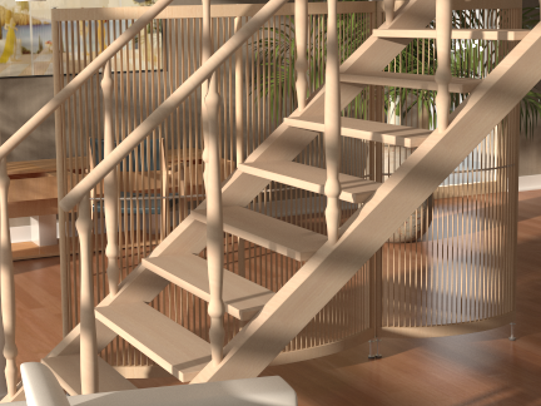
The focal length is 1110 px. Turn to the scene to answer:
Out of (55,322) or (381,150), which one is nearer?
(381,150)

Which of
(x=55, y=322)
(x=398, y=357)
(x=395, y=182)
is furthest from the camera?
(x=55, y=322)

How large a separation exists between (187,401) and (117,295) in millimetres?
1302

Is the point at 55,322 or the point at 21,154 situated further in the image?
the point at 21,154

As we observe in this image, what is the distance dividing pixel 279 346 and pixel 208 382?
0.43 m

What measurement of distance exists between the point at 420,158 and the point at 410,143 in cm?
8

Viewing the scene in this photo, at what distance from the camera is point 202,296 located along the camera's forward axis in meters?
3.81

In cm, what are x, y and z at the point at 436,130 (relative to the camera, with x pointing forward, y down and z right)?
(377, -24, 55)

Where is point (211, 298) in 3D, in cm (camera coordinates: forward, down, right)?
(344, 30, -19)

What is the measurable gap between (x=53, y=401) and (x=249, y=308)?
1119 mm

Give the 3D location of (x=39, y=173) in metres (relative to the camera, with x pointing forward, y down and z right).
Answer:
(7.32, -0.20, -1.54)

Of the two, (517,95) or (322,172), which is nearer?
(517,95)

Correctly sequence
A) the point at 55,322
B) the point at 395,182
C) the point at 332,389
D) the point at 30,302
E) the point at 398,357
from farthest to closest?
the point at 30,302 > the point at 55,322 > the point at 398,357 > the point at 332,389 > the point at 395,182

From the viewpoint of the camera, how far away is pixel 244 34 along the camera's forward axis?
10.9ft

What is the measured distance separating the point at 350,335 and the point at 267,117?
3692 millimetres

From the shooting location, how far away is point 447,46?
3.69 meters

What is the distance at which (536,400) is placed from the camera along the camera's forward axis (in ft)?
15.5

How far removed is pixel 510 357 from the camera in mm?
5287

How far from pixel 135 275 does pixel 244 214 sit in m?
0.49

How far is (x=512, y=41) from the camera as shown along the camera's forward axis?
17.2ft

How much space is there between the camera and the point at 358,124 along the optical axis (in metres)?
4.20

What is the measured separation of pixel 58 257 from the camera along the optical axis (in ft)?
24.0

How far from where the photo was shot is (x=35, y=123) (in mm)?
4015
